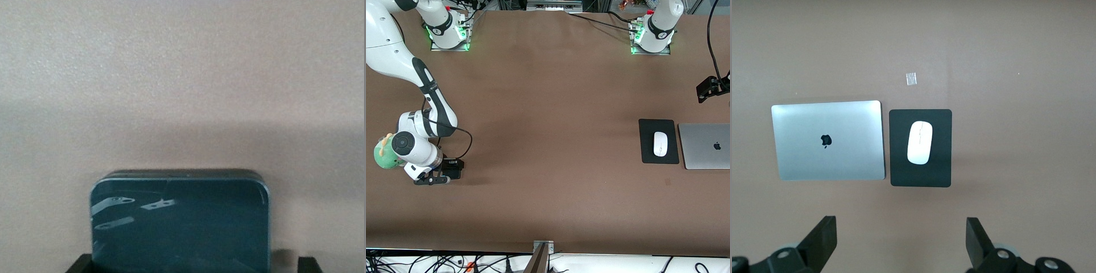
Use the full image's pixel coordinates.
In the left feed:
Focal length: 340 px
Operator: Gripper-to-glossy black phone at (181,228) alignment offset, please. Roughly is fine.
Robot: Left: 0.01m and up: 0.03m
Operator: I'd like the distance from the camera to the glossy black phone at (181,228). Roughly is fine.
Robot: 0.14m
